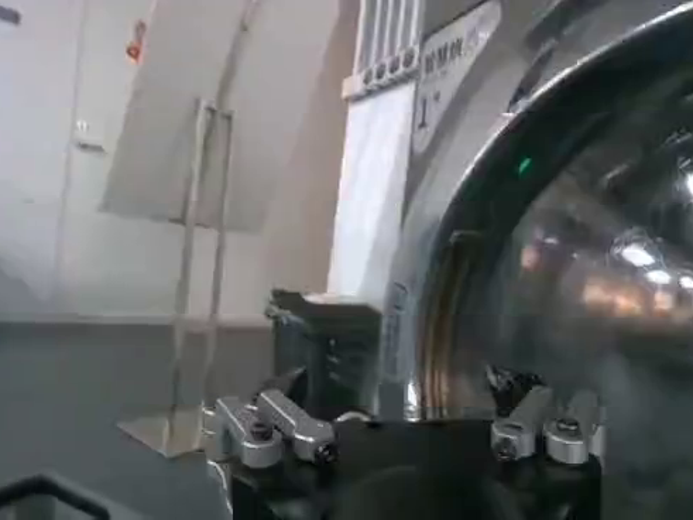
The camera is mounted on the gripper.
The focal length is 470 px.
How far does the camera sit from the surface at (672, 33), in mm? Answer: 253 mm.
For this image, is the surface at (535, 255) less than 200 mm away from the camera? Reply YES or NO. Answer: NO.
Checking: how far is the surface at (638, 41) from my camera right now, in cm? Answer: 26.6 cm.
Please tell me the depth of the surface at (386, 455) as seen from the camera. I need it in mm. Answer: 145 mm.
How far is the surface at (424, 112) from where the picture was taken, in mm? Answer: 504 mm.
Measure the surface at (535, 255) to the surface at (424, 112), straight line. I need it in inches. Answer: 8.3 in.
